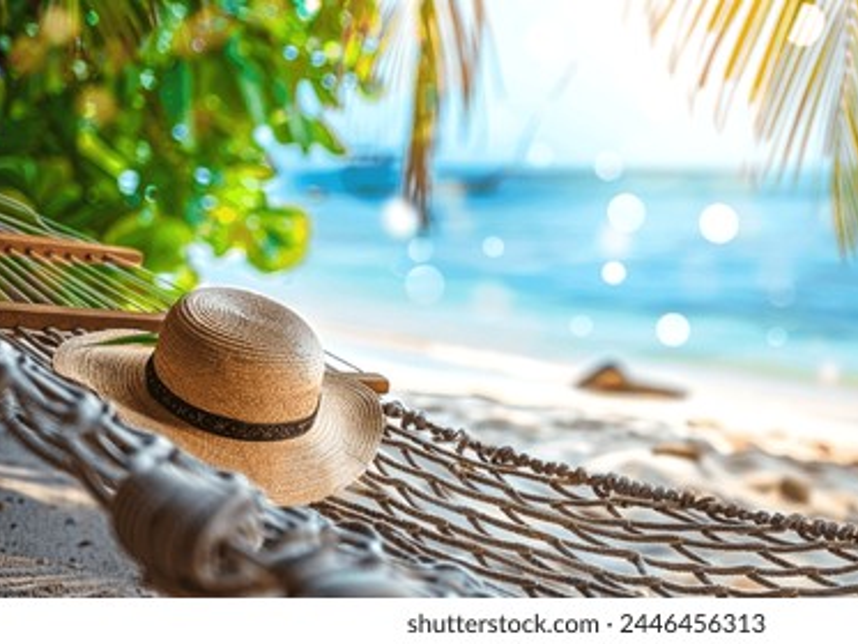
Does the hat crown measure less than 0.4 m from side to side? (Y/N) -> Y
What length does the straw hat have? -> 0.34 m
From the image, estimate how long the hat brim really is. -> 0.35 m
